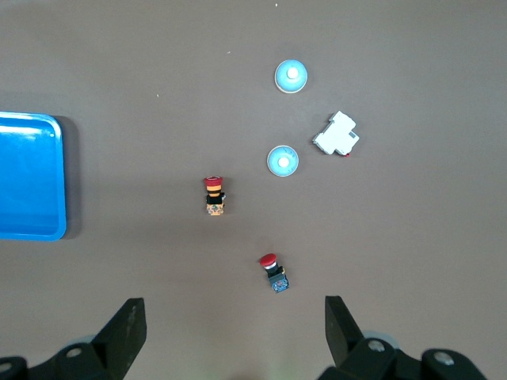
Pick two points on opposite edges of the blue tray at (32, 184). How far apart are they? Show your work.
Physical size: about 25.8 cm
Opposite edges: (33, 114), (33, 239)
Apparent size = 239 - 114 = 125 px
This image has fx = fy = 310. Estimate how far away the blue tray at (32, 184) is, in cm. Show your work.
Depth = focal length * physical size / apparent size = 310 * 25.8 / 125 = 64.0 cm
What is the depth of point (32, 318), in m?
0.708
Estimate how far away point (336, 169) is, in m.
0.642
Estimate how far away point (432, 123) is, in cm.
62.3
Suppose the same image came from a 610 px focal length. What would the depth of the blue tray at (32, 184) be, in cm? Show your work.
Depth = focal length * physical size / apparent size = 610 * 25.8 / 125 = 125.9 cm
